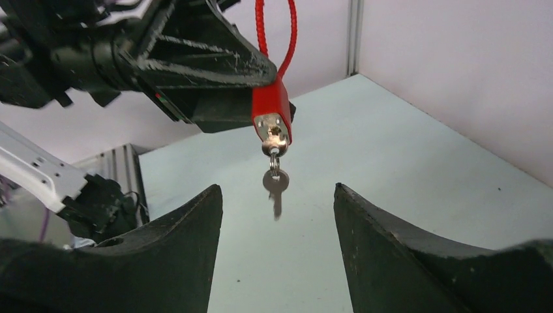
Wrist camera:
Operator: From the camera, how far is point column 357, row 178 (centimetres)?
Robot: Its depth is about 58.6 centimetres.
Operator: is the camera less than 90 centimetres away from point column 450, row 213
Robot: yes
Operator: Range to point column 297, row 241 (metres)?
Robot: Depth: 0.498 metres.
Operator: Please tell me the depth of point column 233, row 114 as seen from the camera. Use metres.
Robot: About 0.201 metres.
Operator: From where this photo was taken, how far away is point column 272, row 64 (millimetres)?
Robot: It's roughly 158 millimetres from the lens.
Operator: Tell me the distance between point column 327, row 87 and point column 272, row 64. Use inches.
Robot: Around 29.2 inches, point to point.
